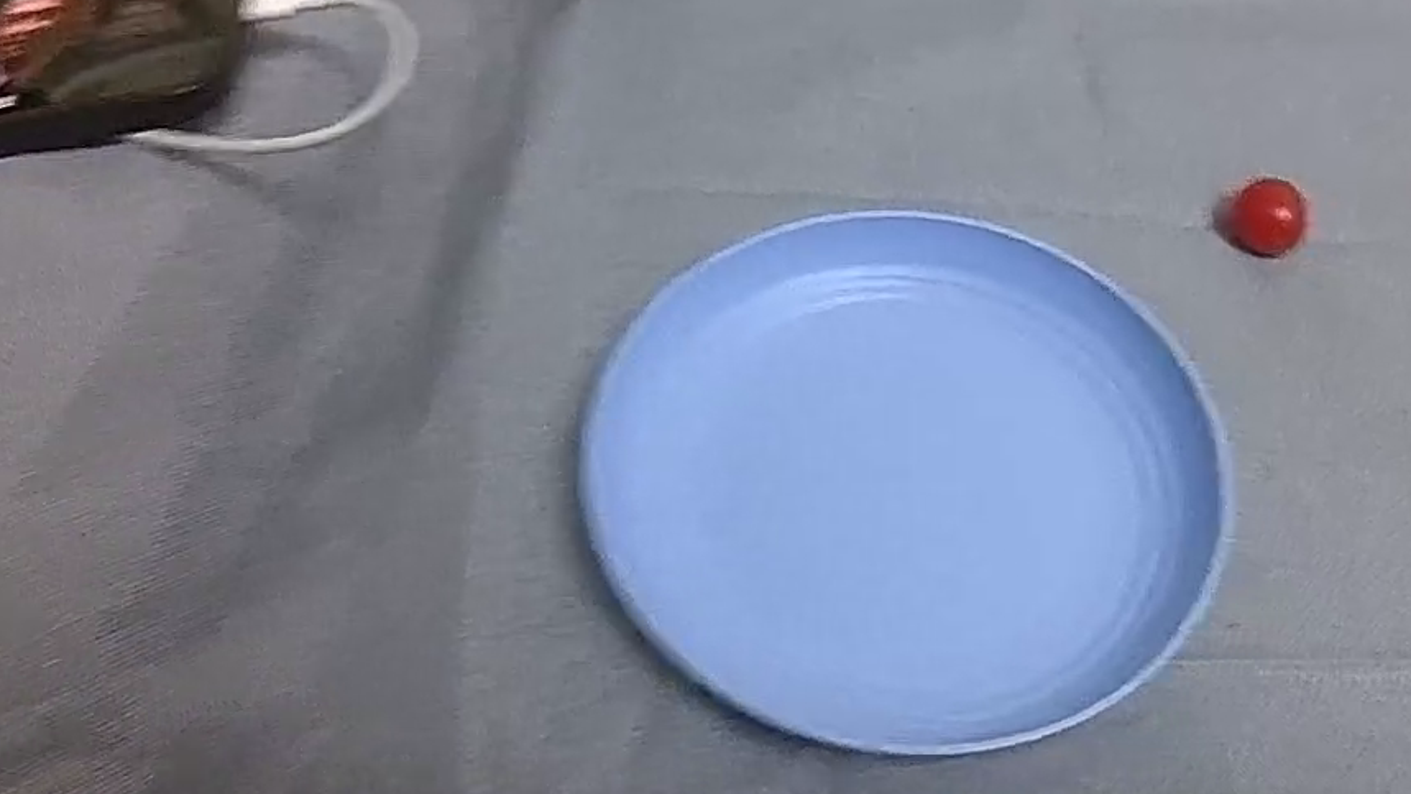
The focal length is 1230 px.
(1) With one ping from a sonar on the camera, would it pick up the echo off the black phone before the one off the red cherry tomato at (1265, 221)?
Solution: yes
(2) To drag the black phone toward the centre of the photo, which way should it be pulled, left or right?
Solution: right
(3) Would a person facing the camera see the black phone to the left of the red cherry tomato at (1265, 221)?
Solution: no
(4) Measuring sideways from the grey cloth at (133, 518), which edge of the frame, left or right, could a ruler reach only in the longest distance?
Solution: right
